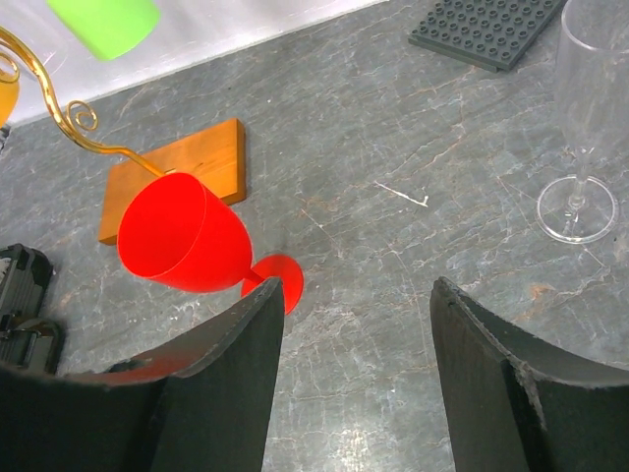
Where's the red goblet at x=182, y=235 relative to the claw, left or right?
Left, as far as I can tell.
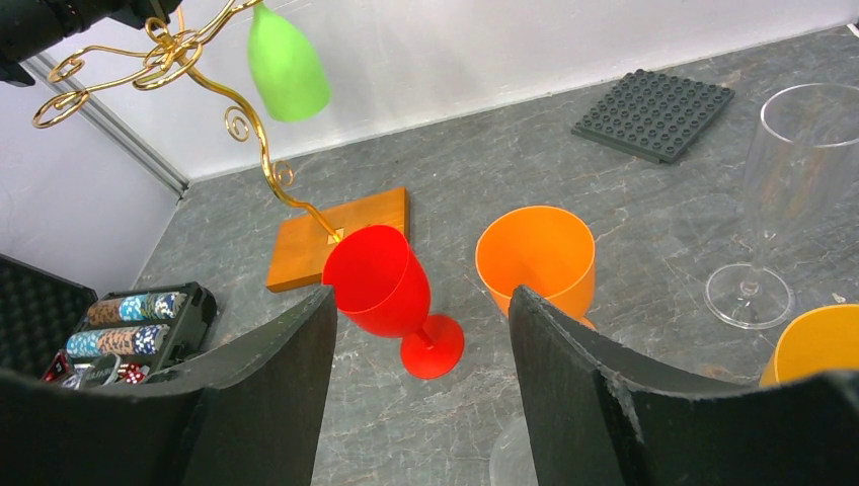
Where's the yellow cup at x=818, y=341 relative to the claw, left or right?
Right, as far as I can tell.
